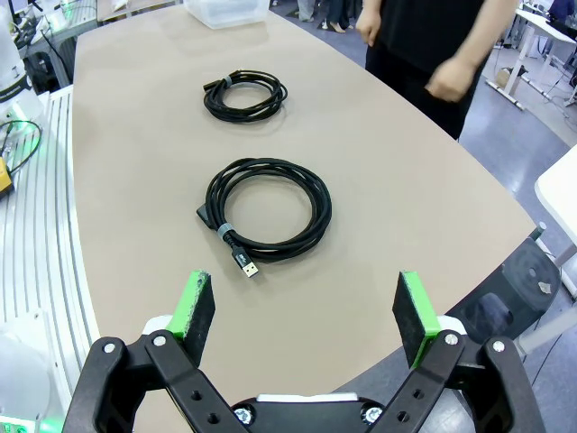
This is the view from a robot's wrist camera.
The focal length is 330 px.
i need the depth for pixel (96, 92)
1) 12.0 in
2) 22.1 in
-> 2)
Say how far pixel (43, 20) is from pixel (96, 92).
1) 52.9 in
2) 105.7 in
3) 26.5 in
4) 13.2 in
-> 1)
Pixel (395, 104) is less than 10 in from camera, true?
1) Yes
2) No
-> 2)
